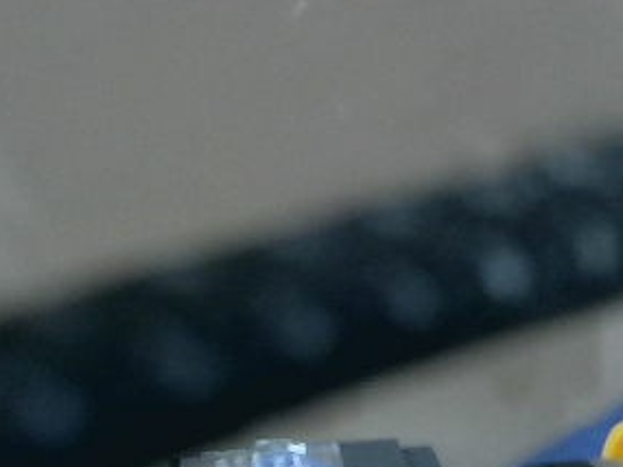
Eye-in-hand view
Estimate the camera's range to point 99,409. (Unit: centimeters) 16.4
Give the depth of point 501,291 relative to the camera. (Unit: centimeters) 17.7
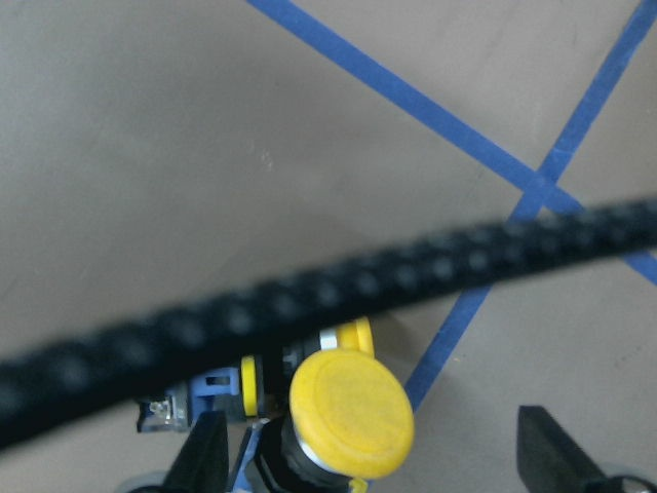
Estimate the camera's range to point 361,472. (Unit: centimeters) 12.7
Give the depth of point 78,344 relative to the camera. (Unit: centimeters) 17.7
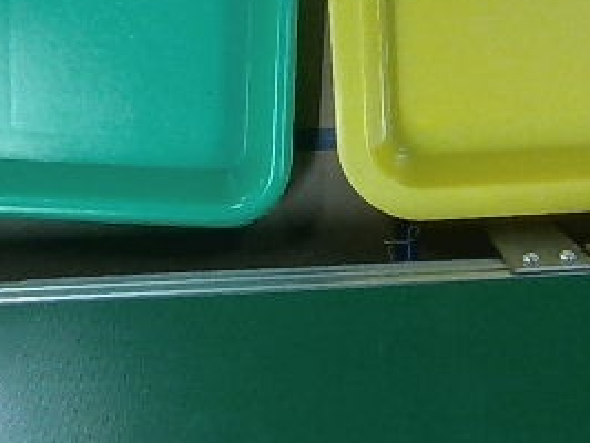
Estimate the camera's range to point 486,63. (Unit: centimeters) 45.3
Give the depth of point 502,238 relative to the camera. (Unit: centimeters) 45.2
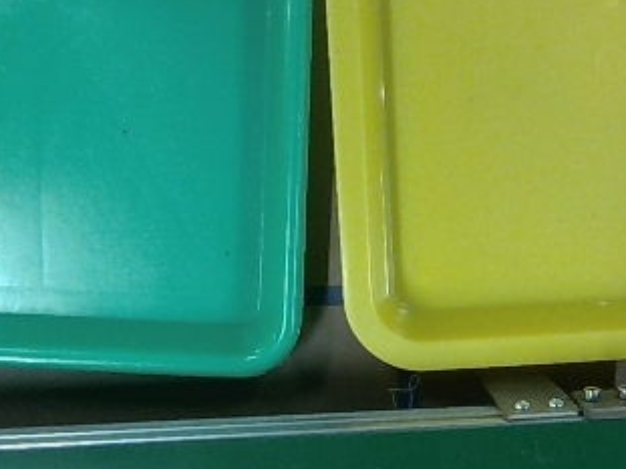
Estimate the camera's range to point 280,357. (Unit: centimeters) 43.9
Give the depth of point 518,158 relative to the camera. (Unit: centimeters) 44.6
